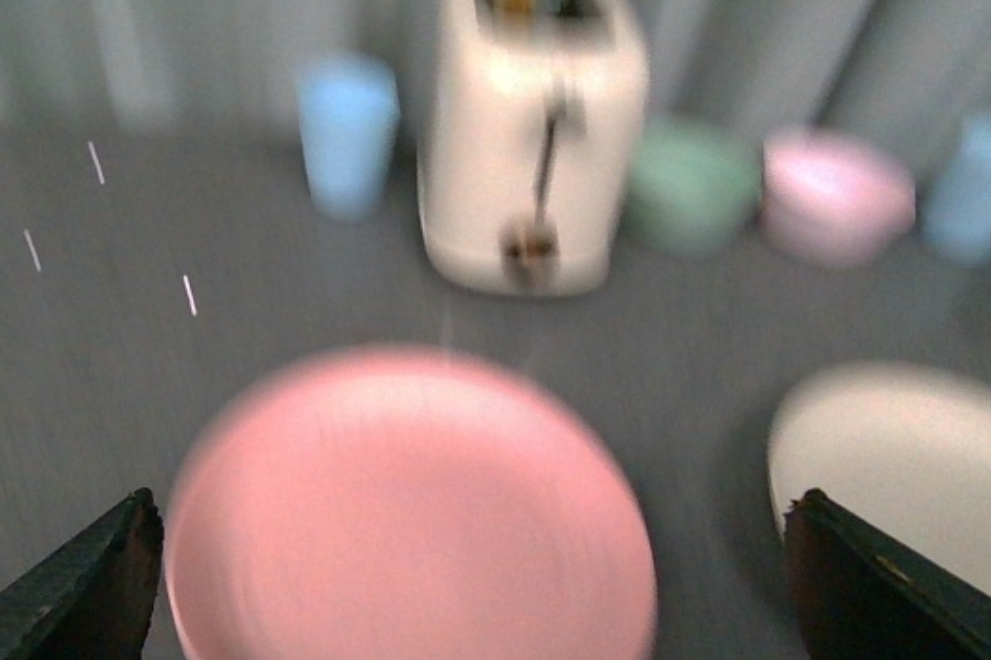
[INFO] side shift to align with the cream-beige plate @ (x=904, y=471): Right by 0.284 m.
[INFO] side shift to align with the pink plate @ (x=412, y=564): Left by 0.003 m.
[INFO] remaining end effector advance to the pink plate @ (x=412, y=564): 0.193 m.
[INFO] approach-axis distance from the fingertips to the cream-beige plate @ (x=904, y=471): 0.266 m.
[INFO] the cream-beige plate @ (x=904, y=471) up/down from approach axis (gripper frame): Down by 0.205 m.
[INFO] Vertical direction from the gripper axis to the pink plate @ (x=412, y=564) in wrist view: Down.
